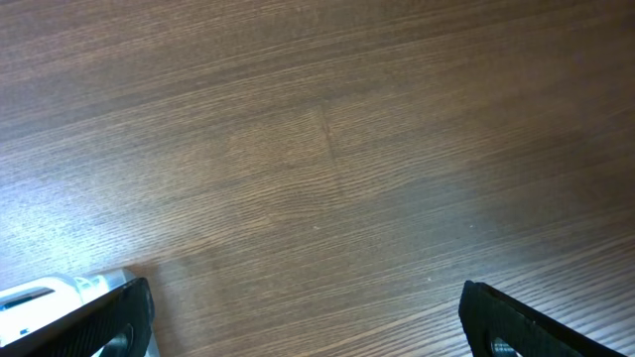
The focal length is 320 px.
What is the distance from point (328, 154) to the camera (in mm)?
315

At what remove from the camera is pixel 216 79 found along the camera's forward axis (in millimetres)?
316

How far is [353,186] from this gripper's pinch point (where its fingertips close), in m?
0.223

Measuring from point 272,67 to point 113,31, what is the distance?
0.524ft

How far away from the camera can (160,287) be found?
0.289 m

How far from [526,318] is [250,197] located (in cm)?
25.9

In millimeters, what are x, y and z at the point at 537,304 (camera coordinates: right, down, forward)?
(219, 126, 313)

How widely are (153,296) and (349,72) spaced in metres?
0.282

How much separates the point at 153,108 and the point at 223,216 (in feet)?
0.409

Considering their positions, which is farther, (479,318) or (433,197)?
(433,197)

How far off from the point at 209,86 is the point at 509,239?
33.3cm

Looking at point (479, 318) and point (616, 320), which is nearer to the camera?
point (479, 318)

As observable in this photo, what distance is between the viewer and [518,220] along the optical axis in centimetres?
32.2

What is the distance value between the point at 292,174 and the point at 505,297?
0.799 ft

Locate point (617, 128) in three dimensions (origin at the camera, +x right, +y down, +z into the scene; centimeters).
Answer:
(32.6, -5.3, 34.3)

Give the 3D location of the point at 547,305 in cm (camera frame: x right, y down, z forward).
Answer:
(22.9, 12.7, 31.4)

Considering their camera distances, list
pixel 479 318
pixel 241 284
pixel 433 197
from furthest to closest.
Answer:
pixel 433 197 → pixel 241 284 → pixel 479 318

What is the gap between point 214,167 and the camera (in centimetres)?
30.6

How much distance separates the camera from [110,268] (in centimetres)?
28.8

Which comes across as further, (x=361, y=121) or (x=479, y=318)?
(x=361, y=121)

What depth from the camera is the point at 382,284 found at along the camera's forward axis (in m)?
0.304

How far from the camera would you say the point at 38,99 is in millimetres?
301

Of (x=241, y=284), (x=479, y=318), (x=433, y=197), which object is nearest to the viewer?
(x=479, y=318)

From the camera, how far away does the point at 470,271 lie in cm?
31.2

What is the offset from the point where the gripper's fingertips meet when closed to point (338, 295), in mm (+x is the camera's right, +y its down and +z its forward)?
(23, 75, 205)

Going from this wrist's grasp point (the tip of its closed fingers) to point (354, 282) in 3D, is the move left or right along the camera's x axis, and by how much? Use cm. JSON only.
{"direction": "right", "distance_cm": 3.8}

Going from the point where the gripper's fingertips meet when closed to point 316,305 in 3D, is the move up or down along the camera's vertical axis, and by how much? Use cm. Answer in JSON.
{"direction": "down", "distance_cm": 8.4}
